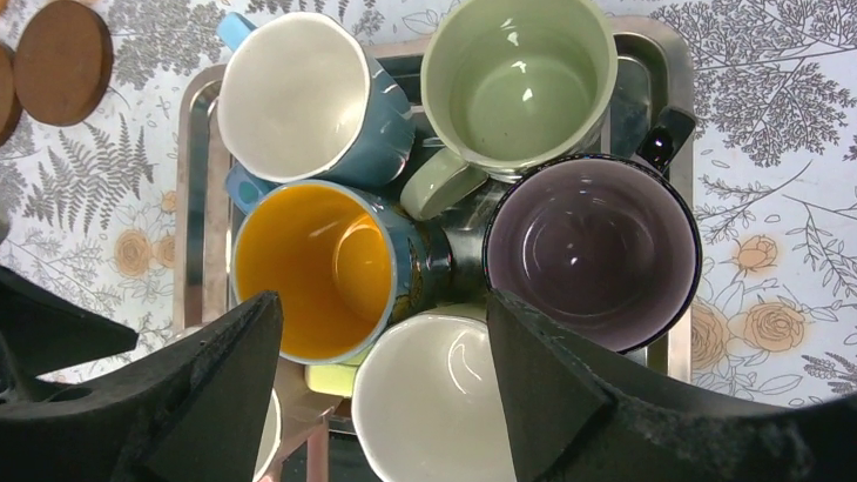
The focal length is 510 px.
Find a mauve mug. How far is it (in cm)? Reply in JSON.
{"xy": [591, 250], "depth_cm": 28.9}
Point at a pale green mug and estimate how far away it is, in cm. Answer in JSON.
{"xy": [518, 75], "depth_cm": 31.0}
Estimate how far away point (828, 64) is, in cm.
26.4
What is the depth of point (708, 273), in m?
0.280
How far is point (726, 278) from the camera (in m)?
0.277
